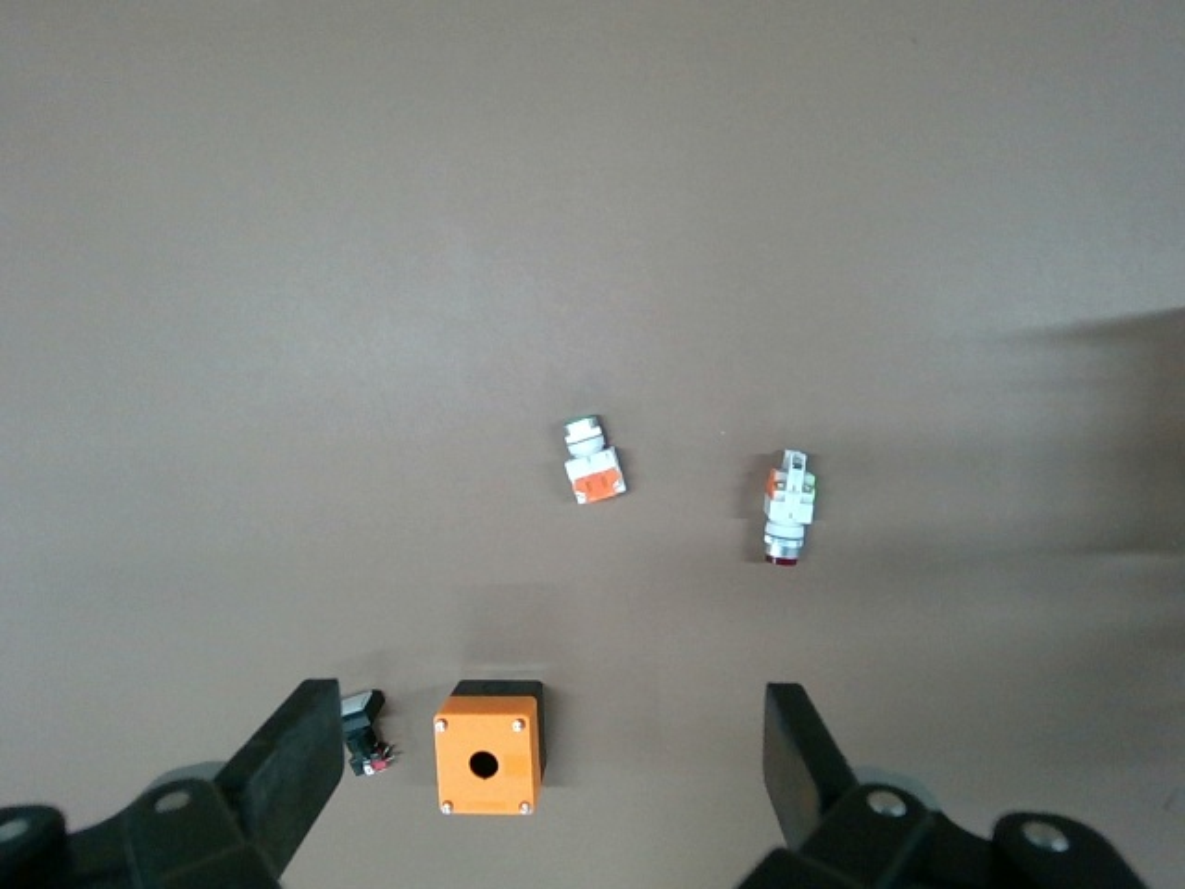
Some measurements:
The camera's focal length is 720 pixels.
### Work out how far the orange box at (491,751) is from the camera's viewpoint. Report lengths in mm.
524 millimeters

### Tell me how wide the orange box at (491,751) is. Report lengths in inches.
3.2 inches

